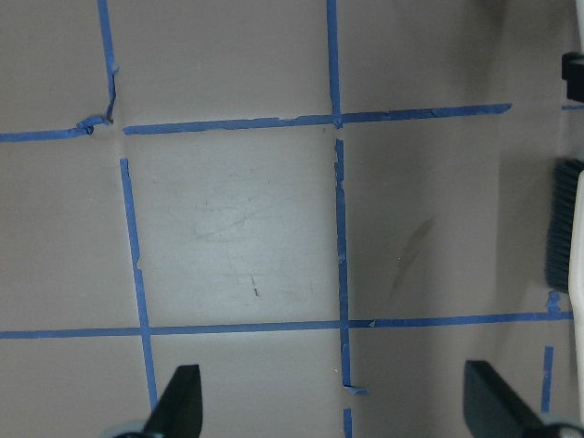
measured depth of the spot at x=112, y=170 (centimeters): 48.6
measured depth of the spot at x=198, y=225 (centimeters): 49.5
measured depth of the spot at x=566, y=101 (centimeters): 45.1
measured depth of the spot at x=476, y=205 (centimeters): 47.7
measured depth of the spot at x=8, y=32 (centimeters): 46.1
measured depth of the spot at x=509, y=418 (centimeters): 11.3
